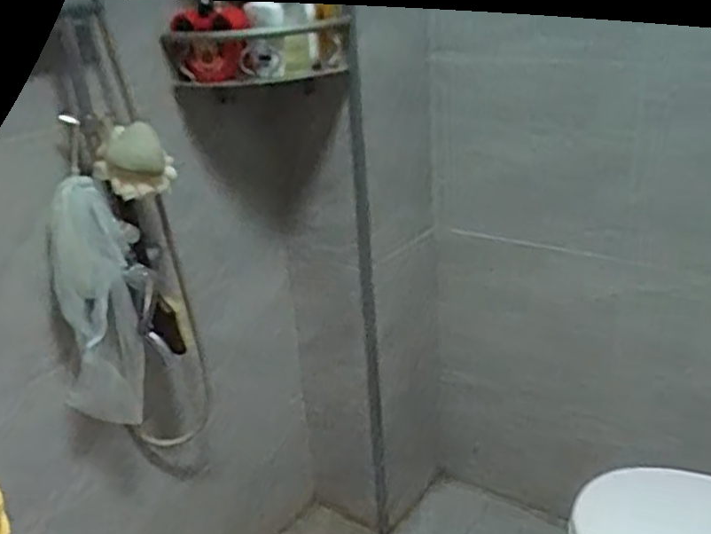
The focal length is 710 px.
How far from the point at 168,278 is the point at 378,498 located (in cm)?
80.8

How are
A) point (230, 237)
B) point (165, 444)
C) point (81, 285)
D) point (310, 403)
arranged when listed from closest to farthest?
1. point (81, 285)
2. point (165, 444)
3. point (230, 237)
4. point (310, 403)

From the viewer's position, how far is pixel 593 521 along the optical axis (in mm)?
1384

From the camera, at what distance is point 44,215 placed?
113.0 centimetres

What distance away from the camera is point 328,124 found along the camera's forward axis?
4.683ft

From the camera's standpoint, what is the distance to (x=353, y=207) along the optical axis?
151.9 centimetres

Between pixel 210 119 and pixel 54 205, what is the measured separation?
41.7 centimetres

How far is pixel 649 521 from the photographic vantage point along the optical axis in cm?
132.9

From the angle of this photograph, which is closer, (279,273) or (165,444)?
(165,444)

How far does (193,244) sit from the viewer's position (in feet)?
5.021

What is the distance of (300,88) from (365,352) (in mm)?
620

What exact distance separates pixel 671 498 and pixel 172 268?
1.019 meters

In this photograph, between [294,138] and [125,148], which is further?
[294,138]

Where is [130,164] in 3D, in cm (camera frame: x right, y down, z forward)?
(-37.1, -16.9, 116.3)

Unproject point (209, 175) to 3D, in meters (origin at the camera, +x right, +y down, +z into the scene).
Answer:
(-0.305, -0.192, 1.473)

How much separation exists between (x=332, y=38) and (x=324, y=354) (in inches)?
28.71

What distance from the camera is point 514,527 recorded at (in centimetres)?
160.0

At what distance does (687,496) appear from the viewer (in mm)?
1291

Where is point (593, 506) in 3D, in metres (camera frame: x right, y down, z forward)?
(0.463, 0.467, 1.377)

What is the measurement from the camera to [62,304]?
1.142 metres

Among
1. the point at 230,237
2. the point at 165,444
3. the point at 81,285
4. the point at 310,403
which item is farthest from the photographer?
the point at 310,403

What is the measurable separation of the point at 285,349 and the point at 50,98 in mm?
762

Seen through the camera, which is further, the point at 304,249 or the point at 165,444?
the point at 304,249
